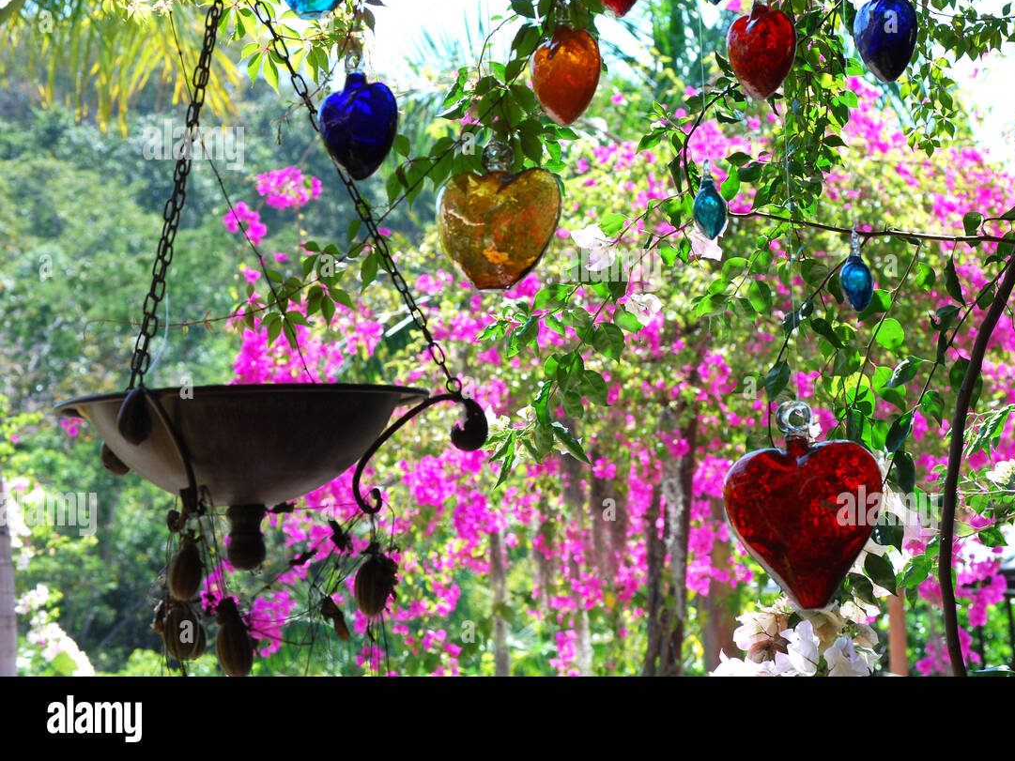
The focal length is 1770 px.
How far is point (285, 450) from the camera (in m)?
1.62
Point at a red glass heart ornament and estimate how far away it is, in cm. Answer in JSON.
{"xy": [804, 508], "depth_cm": 158.9}
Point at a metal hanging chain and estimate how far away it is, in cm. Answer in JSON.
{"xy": [182, 168], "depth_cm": 177.8}
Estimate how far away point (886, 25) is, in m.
1.70
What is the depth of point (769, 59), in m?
1.68
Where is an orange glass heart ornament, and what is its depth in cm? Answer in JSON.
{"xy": [499, 220], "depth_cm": 161.8}
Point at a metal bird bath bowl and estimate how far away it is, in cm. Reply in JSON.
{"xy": [249, 434], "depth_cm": 160.3}
